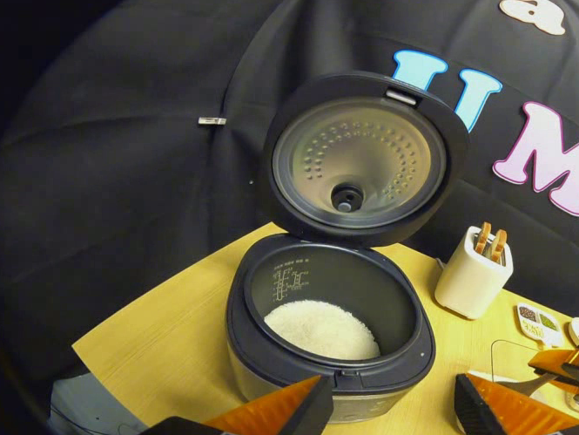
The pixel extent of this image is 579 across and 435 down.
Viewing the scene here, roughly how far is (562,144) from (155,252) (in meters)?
1.351

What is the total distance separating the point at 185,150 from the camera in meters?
0.872

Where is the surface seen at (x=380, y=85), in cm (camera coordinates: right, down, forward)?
(7.2, -14.5, 23.1)

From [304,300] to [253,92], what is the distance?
0.822 meters

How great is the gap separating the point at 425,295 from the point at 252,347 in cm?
48.0

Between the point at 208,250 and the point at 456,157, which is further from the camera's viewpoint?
the point at 208,250

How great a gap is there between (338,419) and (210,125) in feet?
3.203

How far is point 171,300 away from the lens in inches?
17.20

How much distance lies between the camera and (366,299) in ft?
1.225

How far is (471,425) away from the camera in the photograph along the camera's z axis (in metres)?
0.070

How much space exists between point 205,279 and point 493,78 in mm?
922

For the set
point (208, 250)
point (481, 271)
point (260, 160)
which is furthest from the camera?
point (208, 250)

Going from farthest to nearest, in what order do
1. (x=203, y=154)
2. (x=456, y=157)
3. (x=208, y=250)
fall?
(x=208, y=250) → (x=203, y=154) → (x=456, y=157)

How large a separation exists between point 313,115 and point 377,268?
0.788 ft

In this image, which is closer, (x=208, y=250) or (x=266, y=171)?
(x=266, y=171)

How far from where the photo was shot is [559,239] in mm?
548

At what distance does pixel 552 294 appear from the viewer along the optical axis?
576 mm

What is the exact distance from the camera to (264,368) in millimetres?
200

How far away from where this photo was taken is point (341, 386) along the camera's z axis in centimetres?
18.8

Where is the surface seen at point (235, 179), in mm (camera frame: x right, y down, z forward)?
(-202, -156, 997)

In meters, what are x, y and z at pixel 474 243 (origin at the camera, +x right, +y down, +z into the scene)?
(0.392, 0.057, 0.498)

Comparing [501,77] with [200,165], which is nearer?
[501,77]

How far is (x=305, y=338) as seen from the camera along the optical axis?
326mm
